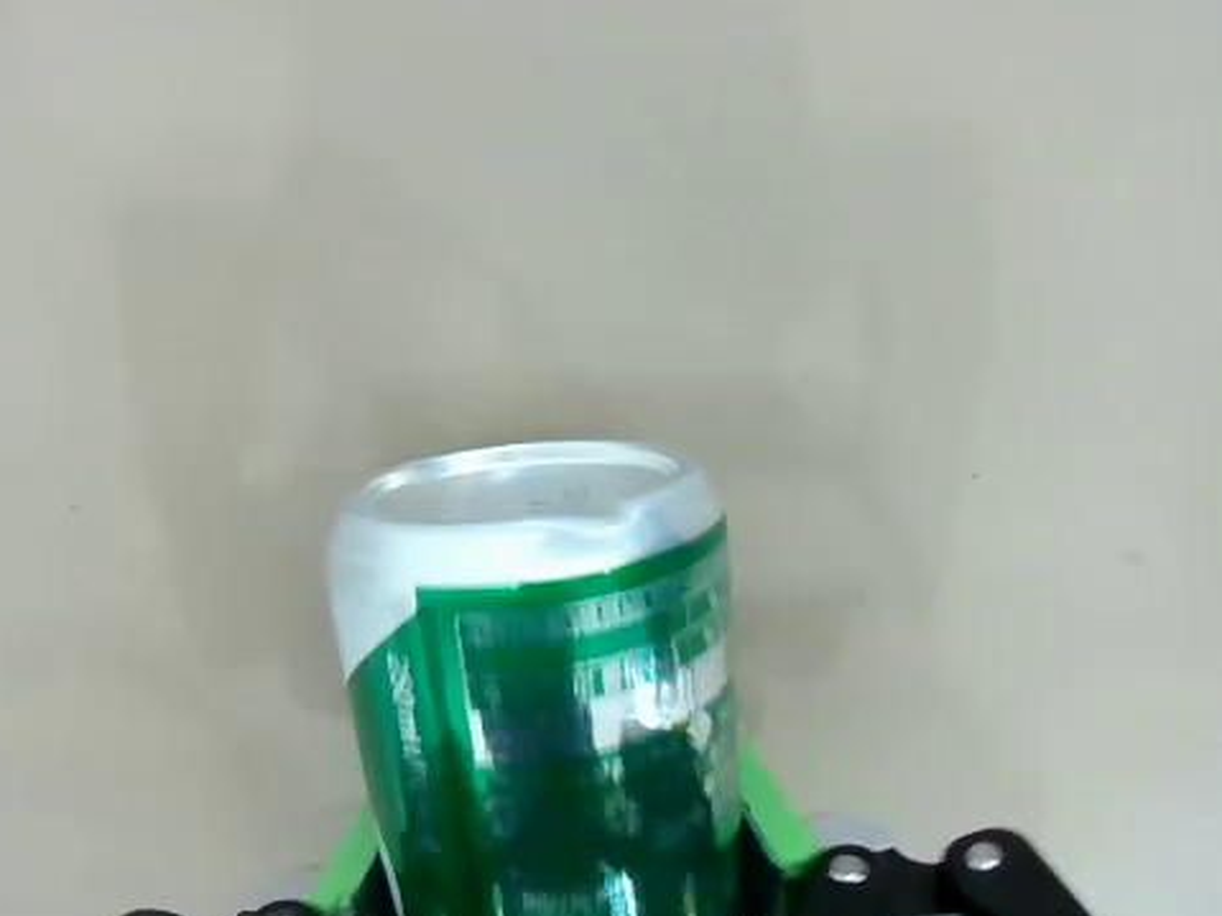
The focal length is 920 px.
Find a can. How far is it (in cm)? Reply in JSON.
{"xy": [531, 590], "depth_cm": 10.1}
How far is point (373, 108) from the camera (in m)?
0.137
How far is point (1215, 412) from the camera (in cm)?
14.5
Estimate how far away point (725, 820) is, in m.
0.116
